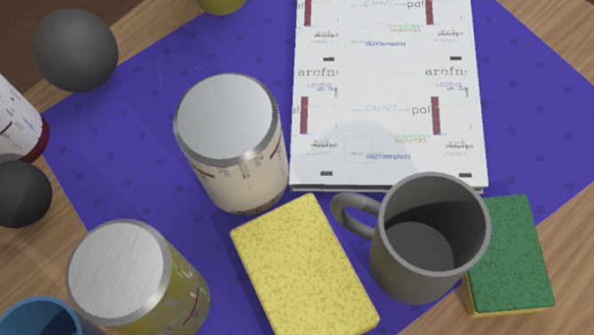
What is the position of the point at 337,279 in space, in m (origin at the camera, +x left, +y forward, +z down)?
(-0.030, 0.402, 0.083)

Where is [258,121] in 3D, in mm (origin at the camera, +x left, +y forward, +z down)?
(27, 373, -31)

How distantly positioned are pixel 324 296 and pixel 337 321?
0.065ft

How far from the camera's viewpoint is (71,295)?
1.050ft

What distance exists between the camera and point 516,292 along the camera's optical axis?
398 millimetres

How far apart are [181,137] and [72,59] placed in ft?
0.528

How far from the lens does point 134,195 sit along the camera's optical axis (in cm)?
47.6

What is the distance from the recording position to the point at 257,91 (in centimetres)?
38.2

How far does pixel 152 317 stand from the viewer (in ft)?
1.077

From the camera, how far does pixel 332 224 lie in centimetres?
45.5

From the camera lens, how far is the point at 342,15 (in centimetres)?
51.8

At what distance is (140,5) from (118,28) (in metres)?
0.034

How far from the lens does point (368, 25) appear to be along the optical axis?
51.2cm
